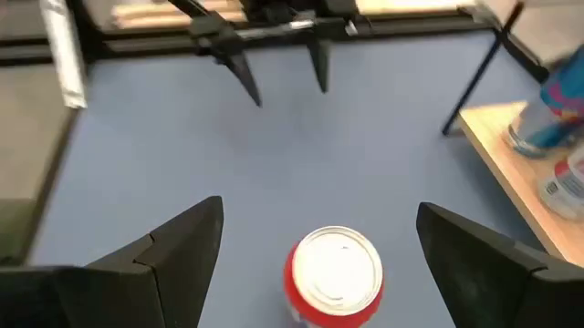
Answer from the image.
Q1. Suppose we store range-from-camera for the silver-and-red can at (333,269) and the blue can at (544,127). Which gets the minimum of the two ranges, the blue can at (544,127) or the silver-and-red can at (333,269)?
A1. the silver-and-red can

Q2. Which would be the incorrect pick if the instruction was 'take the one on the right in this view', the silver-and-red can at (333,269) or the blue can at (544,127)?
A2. the silver-and-red can

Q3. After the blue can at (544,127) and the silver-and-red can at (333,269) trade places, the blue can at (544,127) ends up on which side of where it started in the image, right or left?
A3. left

